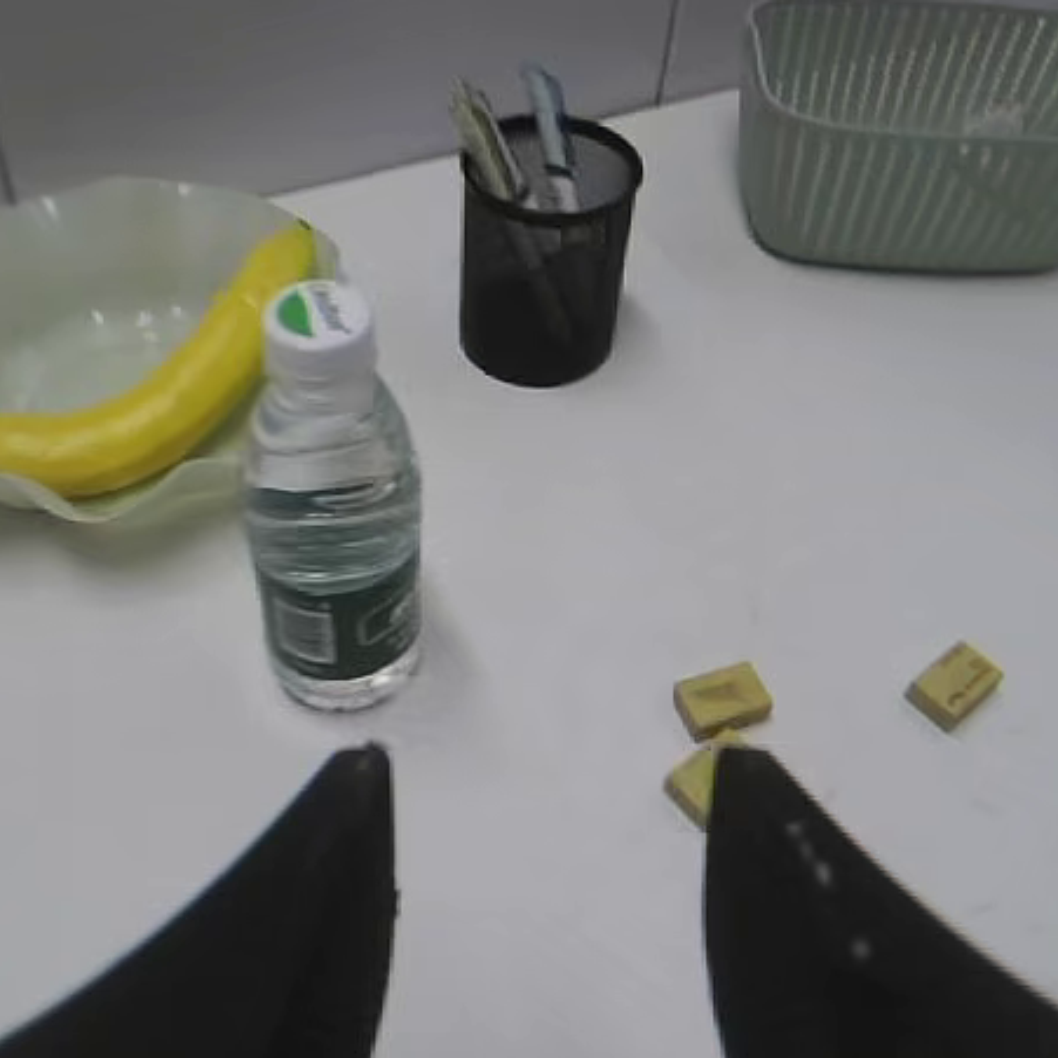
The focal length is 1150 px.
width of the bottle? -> Approximately 5.4 centimeters.
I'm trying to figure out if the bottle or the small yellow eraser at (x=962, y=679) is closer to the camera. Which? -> The bottle.
